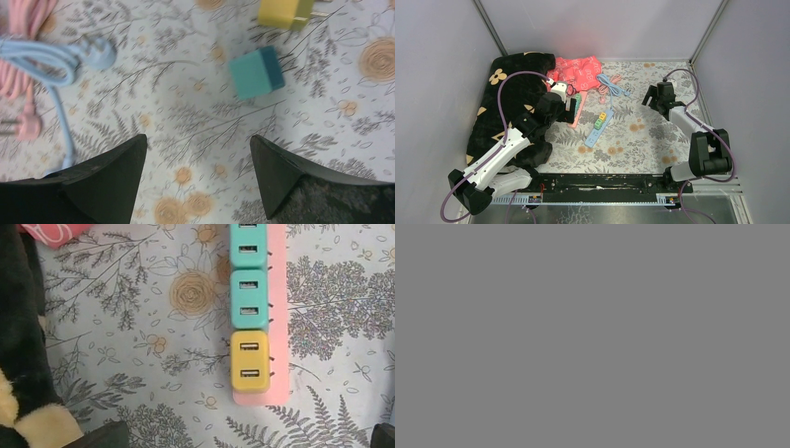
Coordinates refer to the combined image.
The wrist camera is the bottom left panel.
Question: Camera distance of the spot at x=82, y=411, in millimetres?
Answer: I'd say 367 mm.

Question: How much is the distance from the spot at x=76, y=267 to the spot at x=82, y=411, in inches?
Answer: 4.9 in

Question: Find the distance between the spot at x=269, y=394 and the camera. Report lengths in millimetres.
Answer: Looks like 318 mm.

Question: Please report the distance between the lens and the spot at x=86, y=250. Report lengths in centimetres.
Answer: Maybe 39.3 cm.

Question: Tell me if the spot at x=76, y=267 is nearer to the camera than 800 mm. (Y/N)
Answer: Y

